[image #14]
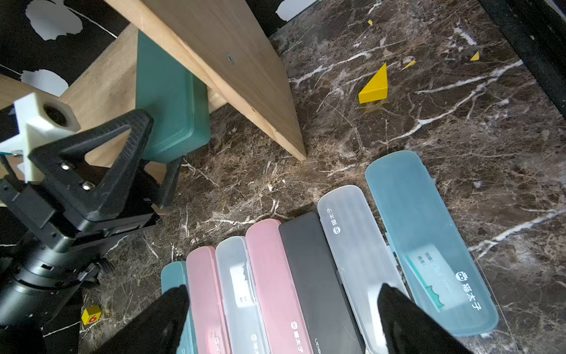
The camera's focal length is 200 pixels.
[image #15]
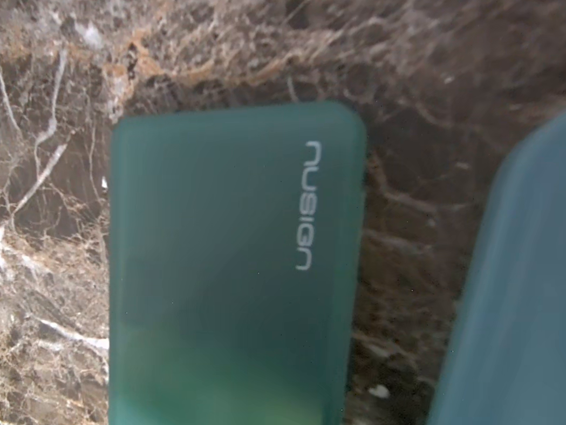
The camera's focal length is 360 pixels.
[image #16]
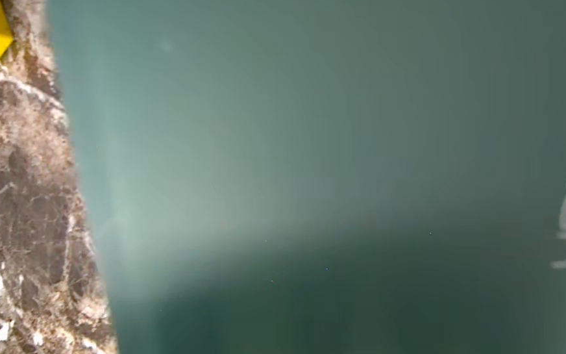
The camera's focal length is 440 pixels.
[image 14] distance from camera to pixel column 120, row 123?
About 14.9 cm.
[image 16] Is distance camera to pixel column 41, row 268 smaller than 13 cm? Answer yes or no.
No
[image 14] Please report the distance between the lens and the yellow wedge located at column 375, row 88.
Close to 30.7 cm.
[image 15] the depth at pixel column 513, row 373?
Roughly 10.2 cm from the viewpoint.
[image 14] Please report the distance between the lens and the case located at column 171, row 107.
About 16.7 cm.
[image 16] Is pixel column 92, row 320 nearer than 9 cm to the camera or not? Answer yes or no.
No
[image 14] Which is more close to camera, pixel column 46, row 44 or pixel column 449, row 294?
Going with pixel column 449, row 294.
